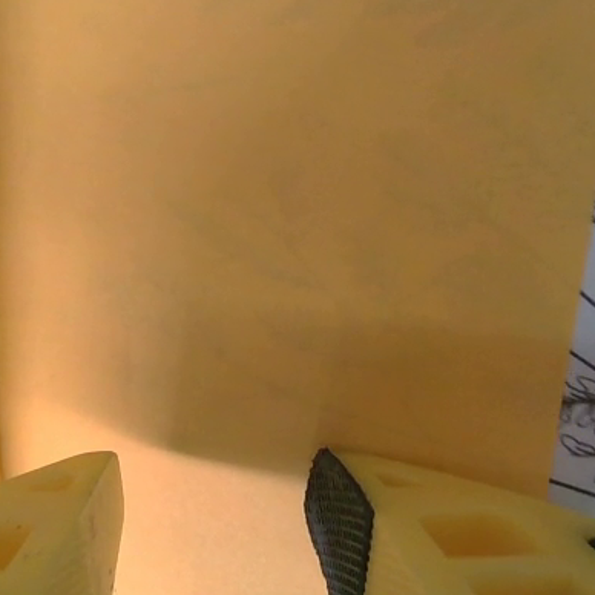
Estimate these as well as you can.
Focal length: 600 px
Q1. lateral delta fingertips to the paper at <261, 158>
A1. 0.005 m to the right

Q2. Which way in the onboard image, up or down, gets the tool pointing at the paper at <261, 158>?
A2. up

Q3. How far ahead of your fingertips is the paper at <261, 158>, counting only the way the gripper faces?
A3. 0.011 m

